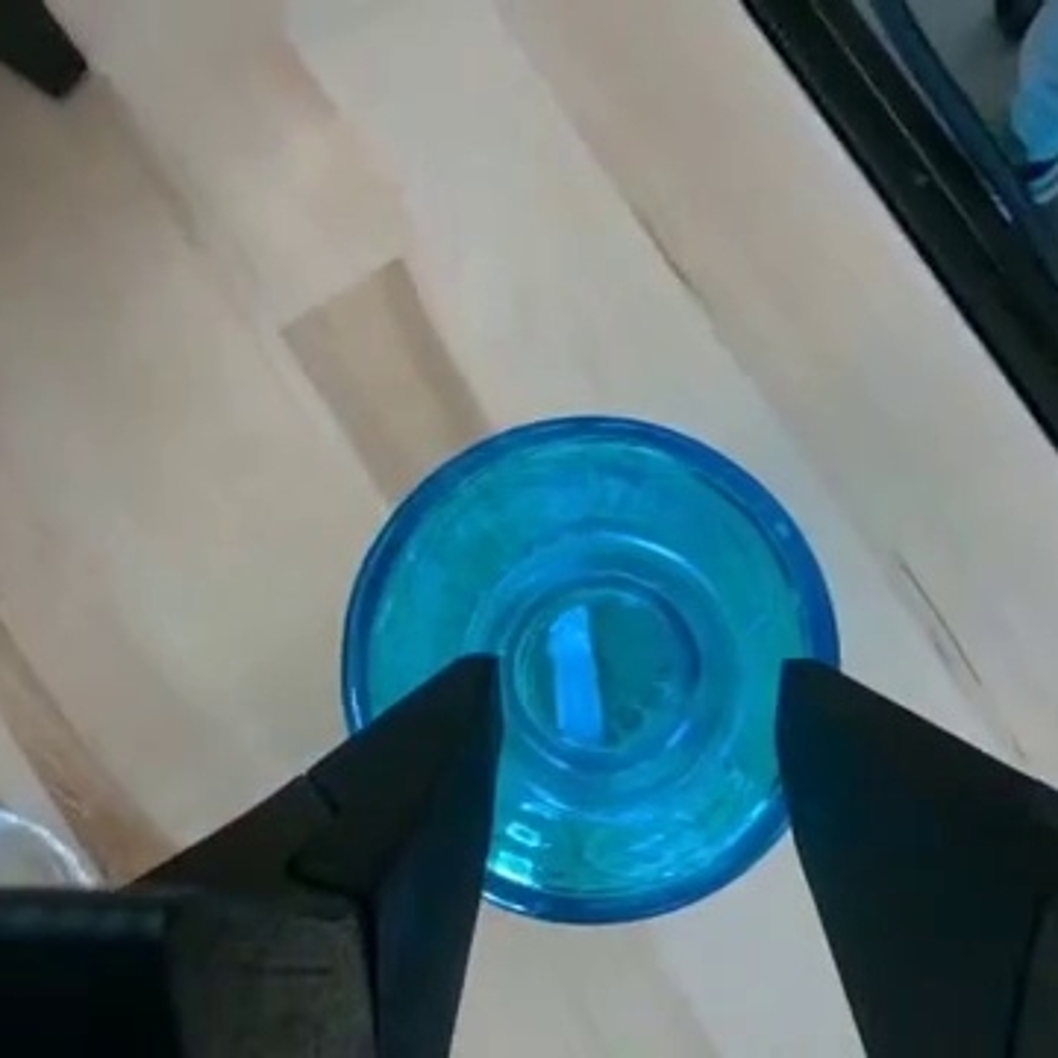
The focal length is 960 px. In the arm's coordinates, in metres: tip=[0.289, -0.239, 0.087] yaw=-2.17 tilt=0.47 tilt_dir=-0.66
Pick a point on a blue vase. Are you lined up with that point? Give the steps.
Blue vase: at (592, 671)
Spot straight below the gripper: (637, 696)
Gap right in the picture ≈ -0.006 m
Gap up in the picture ≈ 0.003 m
Picture right, in the arm's axes = (cos(yaw), sin(yaw)) = (cos(-2.17), sin(-2.17)) = (-0.564, -0.826)
Picture up, in the arm's axes = (-sin(yaw), cos(yaw)) = (0.826, -0.564)
Move = gap right * picture right + gap up * picture up = -0.006 * (-0.564, -0.826) + 0.003 * (0.826, -0.564) = (0.006, 0.003) m
Goal = tip + move = (0.289, -0.239) + (0.006, 0.003) = (0.295, -0.236) m
Length of the move = sqrt(0.006^2 + 0.003^2) = 0.007 m
Lined up (within 0.02 m)? 0.007 < 0.02, so yes
